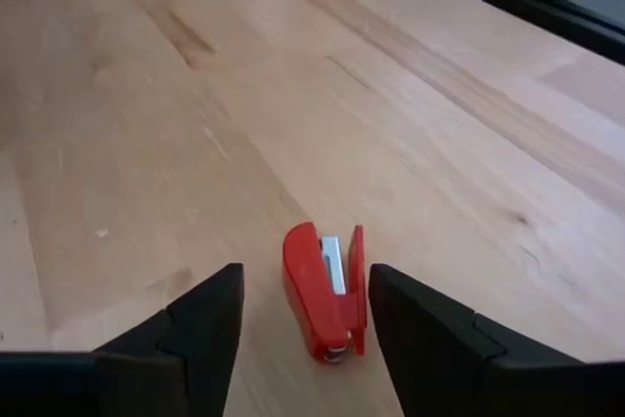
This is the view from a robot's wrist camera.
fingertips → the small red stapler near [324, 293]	0.7 centimeters
